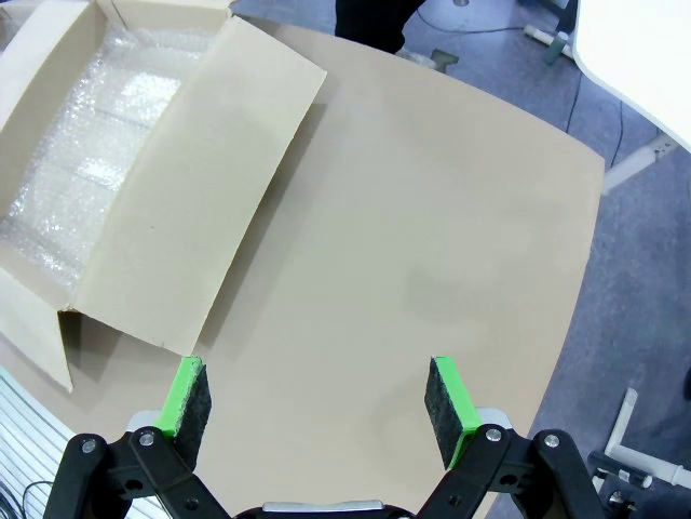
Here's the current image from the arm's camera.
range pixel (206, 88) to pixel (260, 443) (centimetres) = 35.7
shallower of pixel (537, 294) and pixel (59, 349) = pixel (59, 349)
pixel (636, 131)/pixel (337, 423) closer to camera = pixel (337, 423)
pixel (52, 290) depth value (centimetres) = 32.7
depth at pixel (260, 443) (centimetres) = 37.1
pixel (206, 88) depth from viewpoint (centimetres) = 32.7
